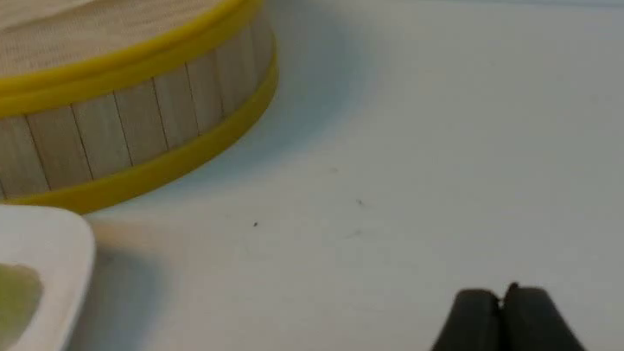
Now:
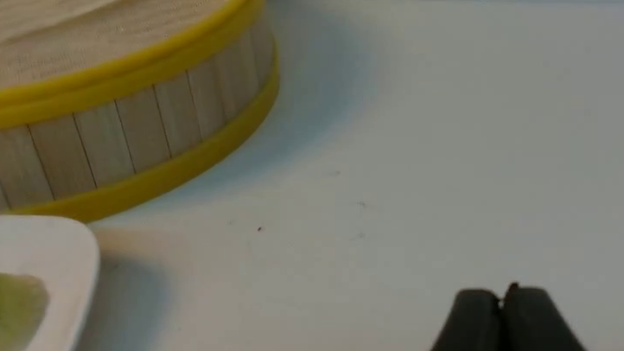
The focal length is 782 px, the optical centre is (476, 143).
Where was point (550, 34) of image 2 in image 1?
[549, 36]
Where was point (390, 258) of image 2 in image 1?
[386, 257]
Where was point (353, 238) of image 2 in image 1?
[350, 235]
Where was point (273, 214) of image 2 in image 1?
[270, 210]
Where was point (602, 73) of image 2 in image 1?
[601, 76]
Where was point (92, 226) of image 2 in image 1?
[87, 218]
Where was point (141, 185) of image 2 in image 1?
[137, 178]
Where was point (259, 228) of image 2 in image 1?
[256, 224]
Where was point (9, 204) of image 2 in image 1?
[4, 194]
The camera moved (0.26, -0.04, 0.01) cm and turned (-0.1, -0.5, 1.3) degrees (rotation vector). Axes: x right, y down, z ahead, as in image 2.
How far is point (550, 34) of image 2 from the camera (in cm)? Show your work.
Match in image 1: (549, 36)
Lens distortion: small
Without the rotation = (549, 36) rotated by (0.1, 0.5, -1.3) degrees = (553, 33)
Parallax in x = 553 − 550 = 3 px, too small to triangulate
Depth ≈ 51.7 cm
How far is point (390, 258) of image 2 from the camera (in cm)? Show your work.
Match in image 1: (386, 257)
Lens distortion: small
Without the rotation = (386, 257) rotated by (0.1, 0.5, -1.3) degrees = (396, 257)
Parallax in x = 396 − 390 = 6 px, too small to triangulate
Depth ≈ 33.8 cm
